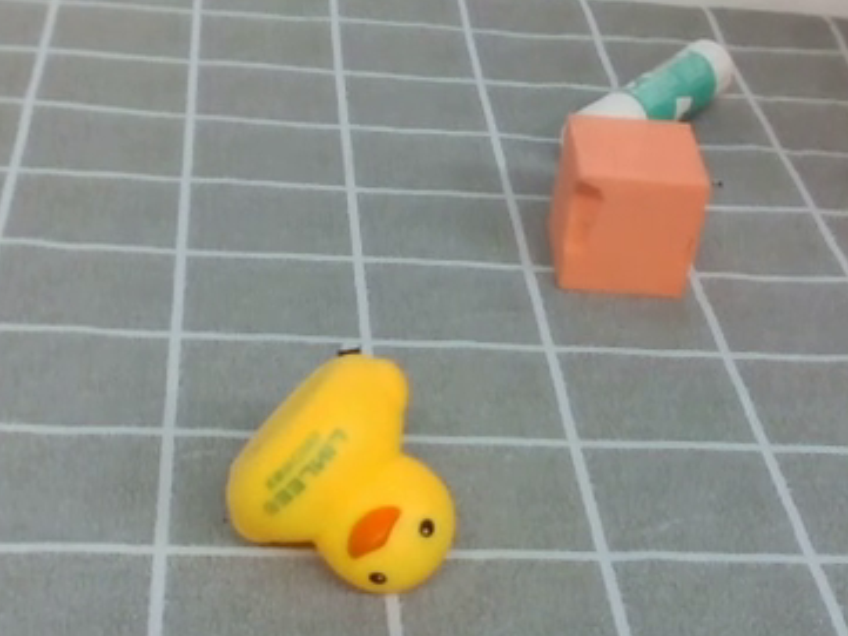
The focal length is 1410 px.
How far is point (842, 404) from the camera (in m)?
0.39
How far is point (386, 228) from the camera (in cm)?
42.8
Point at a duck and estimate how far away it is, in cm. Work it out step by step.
Location: (327, 482)
Edges: (261, 425), (455, 509)
Apparent size = sqrt((455 - 261)**2 + (509 - 425)**2) = 211 px
Actual size ~ 4.5 cm
Distance = focal length * actual size / apparent size = 1410 * 4.5 / 211 = 30.1 cm
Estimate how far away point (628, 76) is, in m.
0.53
